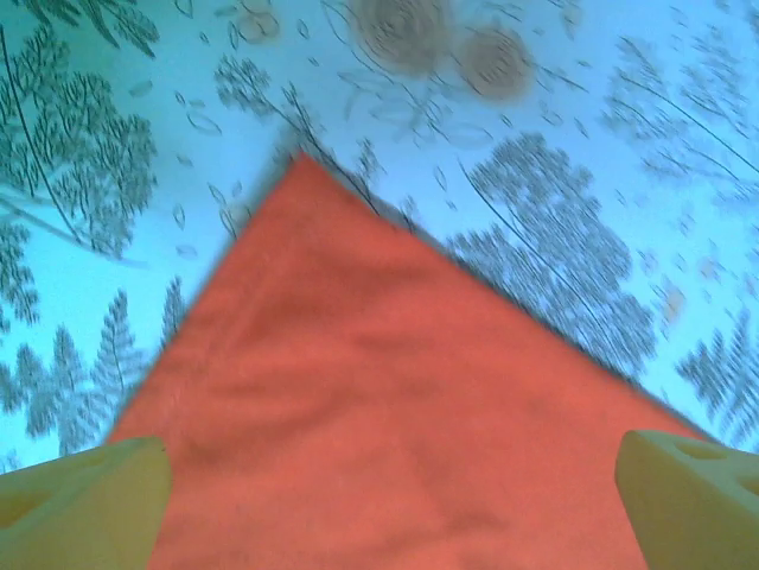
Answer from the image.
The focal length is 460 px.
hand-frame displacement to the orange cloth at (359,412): left by 1.1 centimeters, down by 5.2 centimeters and forward by 7.2 centimeters
